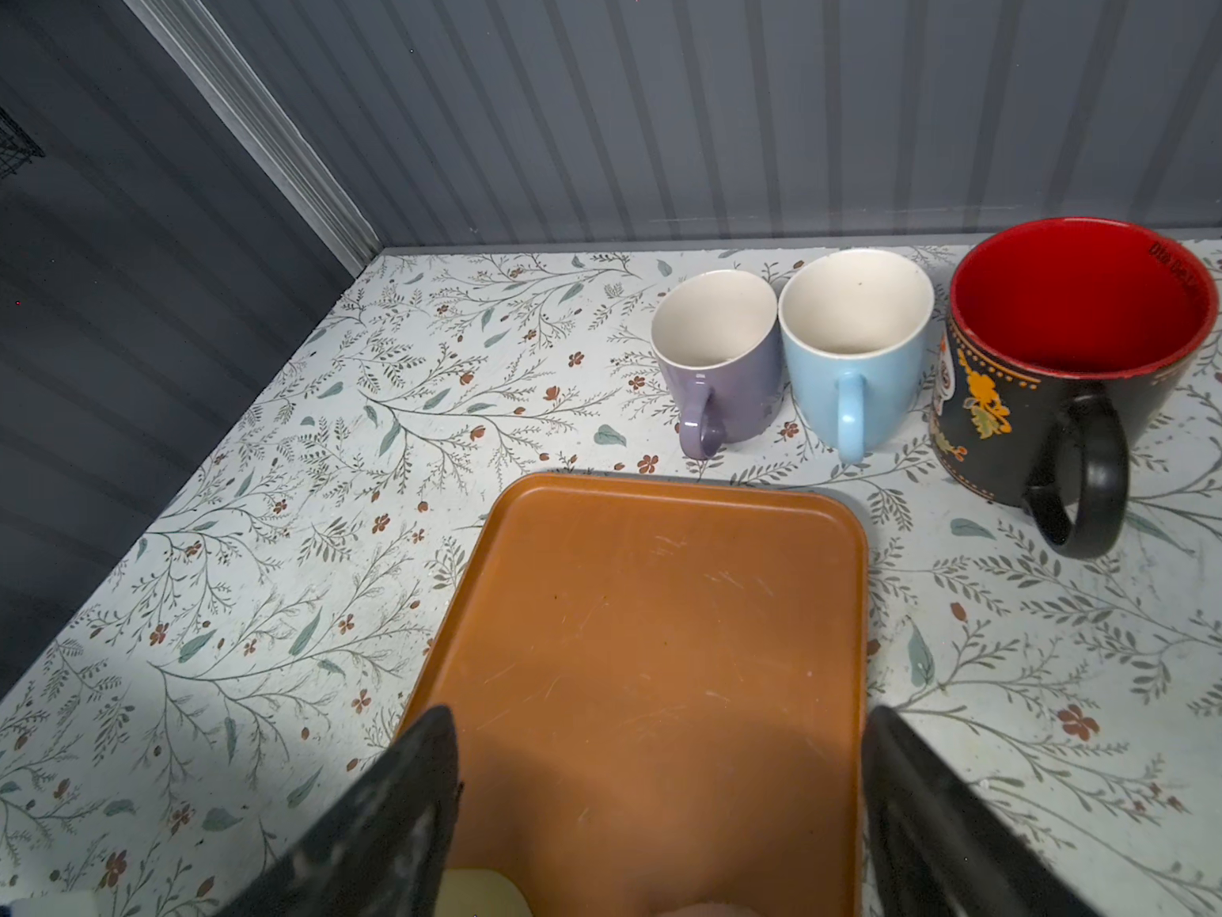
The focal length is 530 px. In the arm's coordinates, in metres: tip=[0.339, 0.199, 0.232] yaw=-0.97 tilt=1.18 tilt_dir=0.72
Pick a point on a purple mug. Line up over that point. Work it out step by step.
Purple mug: at (715, 340)
Spot straight below the gripper: (777, 841)
Offset right in the picture ≈ 0.002 m
Offset up in the picture ≈ 0.280 m
Picture right, in the arm's axes = (cos(yaw), sin(yaw)) = (cos(-0.97), sin(-0.97)) = (0.565, -0.825)
Picture up, in the arm's axes = (-sin(yaw), cos(yaw)) = (0.825, 0.565)
Move = offset right × picture right + offset up × picture up = 0.002 × (0.565, -0.825) + 0.280 × (0.825, 0.565) = (0.232, 0.157) m
New position = tip + move = (0.339, 0.199) + (0.232, 0.157) = (0.571, 0.356) m
Distance to move = √(0.232² + 0.157²) = 0.280 m
Lined up before moving (within 0.02 m)? 0.280 ≥ 0.02, so no
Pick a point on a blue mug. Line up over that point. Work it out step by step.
Blue mug: at (858, 301)
Spot straight below the gripper: (777, 841)
Offset right in the picture ≈ 0.097 m
Offset up in the picture ≈ 0.253 m
Picture right, in the arm's axes = (cos(yaw), sin(yaw)) = (cos(-0.97), sin(-0.97)) = (0.565, -0.825)
Picture up, in the arm's axes = (-sin(yaw), cos(yaw)) = (0.825, 0.565)
Move = offset right × picture right + offset up × picture up = 0.097 × (0.565, -0.825) + 0.253 × (0.825, 0.565) = (0.264, 0.063) m
New position = tip + move = (0.339, 0.199) + (0.264, 0.063) = (0.603, 0.262) m
Distance to move = √(0.264² + 0.063²) = 0.271 m
Lined up before moving (within 0.02 m)? 0.271 ≥ 0.02, so no
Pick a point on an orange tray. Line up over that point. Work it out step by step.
Orange tray: at (647, 664)
Spot straight below the gripper: (777, 841)
Offset right in the picture ≈ -0.064 m
Offset up in the picture ≈ 0.083 m
Picture right, in the arm's axes = (cos(yaw), sin(yaw)) = (cos(-0.97), sin(-0.97)) = (0.565, -0.825)
Picture up, in the arm's axes = (-sin(yaw), cos(yaw)) = (0.825, 0.565)
Move = offset right × picture right + offset up × picture up = -0.064 × (0.565, -0.825) + 0.083 × (0.825, 0.565) = (0.032, 0.100) m
New position = tip + move = (0.339, 0.199) + (0.032, 0.100) = (0.371, 0.299) m
Distance to move = √(0.032² + 0.100²) = 0.105 m
Lined up before moving (within 0.02 m)? 0.105 ≥ 0.02, so no
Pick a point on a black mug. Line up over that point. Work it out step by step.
Black mug: at (1085, 305)
Spot straight below the gripper: (777, 841)
Offset right in the picture ≈ 0.211 m
Offset up in the picture ≈ 0.216 m
Picture right, in the arm's axes = (cos(yaw), sin(yaw)) = (cos(-0.97), sin(-0.97)) = (0.565, -0.825)
Picture up, in the arm's axes = (-sin(yaw), cos(yaw)) = (0.825, 0.565)
Move = offset right × picture right + offset up × picture up = 0.211 × (0.565, -0.825) + 0.216 × (0.825, 0.565) = (0.297, -0.052) m
New position = tip + move = (0.339, 0.199) + (0.297, -0.052) = (0.636, 0.147) m
Distance to move = √(0.297² + (-0.052)²) = 0.302 m
Lined up before moving (within 0.02 m)? 0.302 ≥ 0.02, so no
